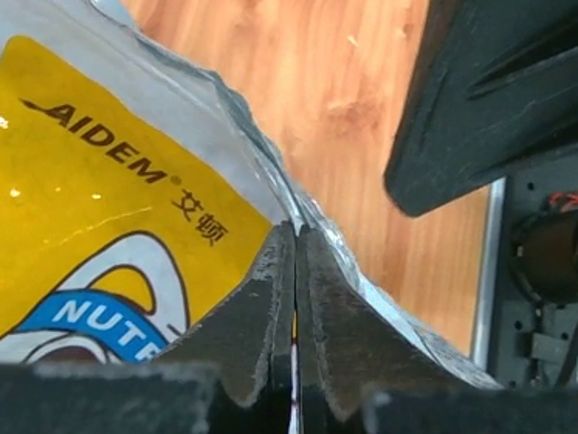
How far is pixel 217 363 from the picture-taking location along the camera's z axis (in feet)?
0.261

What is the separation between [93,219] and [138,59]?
0.145 ft

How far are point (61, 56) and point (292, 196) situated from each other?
59mm

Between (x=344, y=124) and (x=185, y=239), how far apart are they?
0.295 metres

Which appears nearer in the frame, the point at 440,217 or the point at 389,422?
the point at 389,422

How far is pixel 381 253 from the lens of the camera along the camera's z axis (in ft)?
1.461

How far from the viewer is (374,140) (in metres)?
0.455

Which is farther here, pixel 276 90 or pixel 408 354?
pixel 276 90

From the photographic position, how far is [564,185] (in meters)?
0.499

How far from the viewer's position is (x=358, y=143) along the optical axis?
451 millimetres

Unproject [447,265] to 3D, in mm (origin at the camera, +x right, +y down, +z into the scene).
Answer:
(108, 33, 461)

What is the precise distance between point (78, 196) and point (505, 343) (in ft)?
1.204

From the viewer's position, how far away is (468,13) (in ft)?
0.427

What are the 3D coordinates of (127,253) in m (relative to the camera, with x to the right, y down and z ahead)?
(-0.041, 0.009, 0.173)

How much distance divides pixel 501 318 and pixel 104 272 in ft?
1.147

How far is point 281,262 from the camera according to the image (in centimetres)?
12.0

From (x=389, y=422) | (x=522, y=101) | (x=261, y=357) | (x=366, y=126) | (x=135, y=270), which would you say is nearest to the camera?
(x=389, y=422)

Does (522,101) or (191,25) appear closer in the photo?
(522,101)

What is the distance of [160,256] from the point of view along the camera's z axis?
0.568ft

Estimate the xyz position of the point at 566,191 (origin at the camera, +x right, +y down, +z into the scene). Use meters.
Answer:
(0.207, -0.020, 0.496)

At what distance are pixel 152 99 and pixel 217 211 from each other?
0.103 feet

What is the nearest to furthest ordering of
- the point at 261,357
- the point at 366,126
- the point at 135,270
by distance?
the point at 261,357
the point at 135,270
the point at 366,126

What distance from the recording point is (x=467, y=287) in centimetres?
46.4
